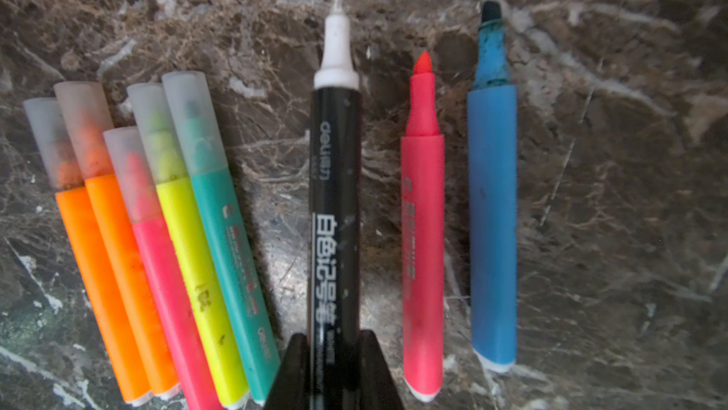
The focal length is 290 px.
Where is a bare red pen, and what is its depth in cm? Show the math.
Position in the image: (424, 143)
Endpoints: (421, 54), (424, 402)
Size in the image = √((424 - 421)² + (402 - 54)²) = 348 px
True size ≈ 12.2 cm
Distance from the camera = focal length · true size / size in the image = 290 · 12.2 / 348 = 10.2 cm
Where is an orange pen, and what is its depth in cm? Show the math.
Position in the image: (83, 104)
Endpoints: (76, 81), (176, 394)
Size in the image = √((176 - 76)² + (394 - 81)²) = 329 px
True size ≈ 13.2 cm
Distance from the camera = focal length · true size / size in the image = 290 · 13.2 / 329 = 11.6 cm
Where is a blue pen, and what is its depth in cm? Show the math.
Position in the image: (492, 98)
Endpoints: (490, 1), (496, 371)
Size in the image = √((496 - 490)² + (371 - 1)²) = 370 px
True size ≈ 12.2 cm
Distance from the camera = focal length · true size / size in the image = 290 · 12.2 / 370 = 9.6 cm
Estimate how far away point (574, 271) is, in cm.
11.2
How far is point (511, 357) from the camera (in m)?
0.106
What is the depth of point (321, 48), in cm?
11.0
